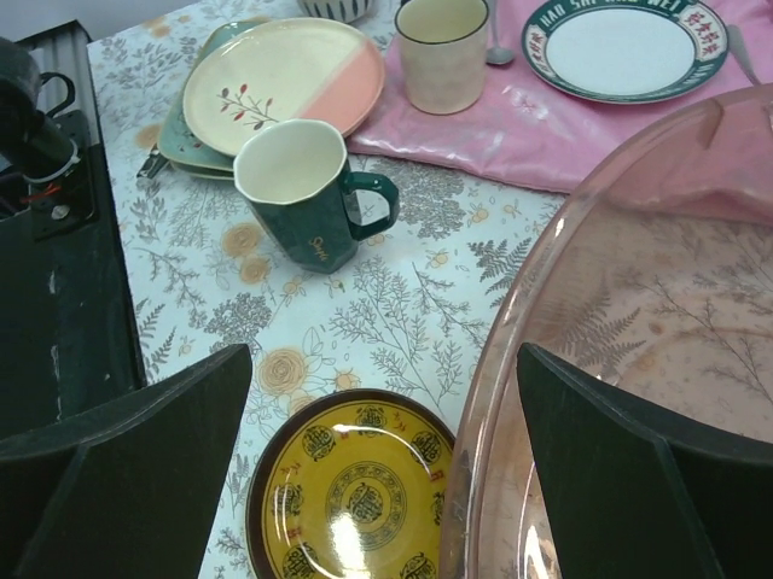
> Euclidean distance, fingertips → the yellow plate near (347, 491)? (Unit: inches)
8.2
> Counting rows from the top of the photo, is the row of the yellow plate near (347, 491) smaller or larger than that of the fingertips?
larger
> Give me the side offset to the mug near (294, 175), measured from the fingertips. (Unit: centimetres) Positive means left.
6.7
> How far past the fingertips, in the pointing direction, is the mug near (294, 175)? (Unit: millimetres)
205
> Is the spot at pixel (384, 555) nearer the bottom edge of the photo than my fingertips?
yes
